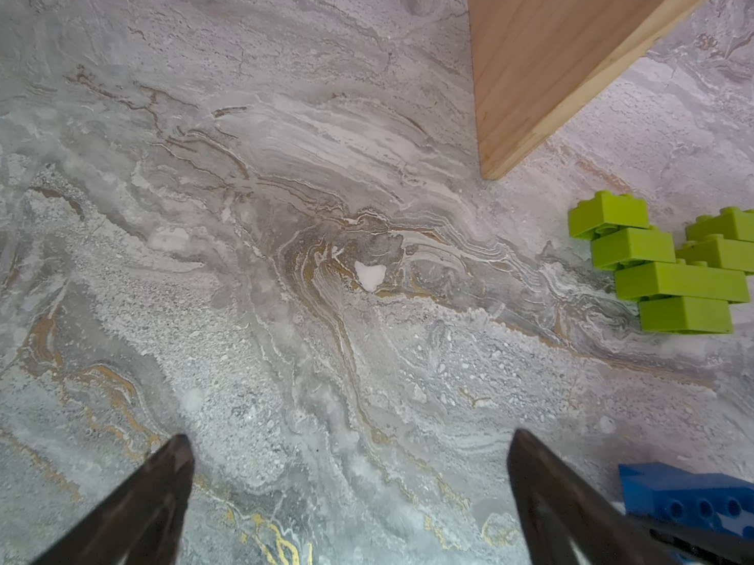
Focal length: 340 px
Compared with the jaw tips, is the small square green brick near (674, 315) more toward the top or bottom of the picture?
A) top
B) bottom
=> A) top
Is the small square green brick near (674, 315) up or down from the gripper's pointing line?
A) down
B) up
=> A) down
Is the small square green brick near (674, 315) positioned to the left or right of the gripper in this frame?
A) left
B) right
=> B) right
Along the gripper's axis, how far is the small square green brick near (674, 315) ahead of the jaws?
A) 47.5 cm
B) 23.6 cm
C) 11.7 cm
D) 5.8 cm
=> C) 11.7 cm
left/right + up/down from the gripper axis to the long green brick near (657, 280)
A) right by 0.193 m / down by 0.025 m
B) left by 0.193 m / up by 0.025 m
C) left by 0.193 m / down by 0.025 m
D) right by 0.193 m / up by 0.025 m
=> A) right by 0.193 m / down by 0.025 m
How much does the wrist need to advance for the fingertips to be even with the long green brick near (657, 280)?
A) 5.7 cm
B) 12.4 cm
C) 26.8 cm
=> B) 12.4 cm
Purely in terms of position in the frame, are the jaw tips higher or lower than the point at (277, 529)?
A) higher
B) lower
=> A) higher
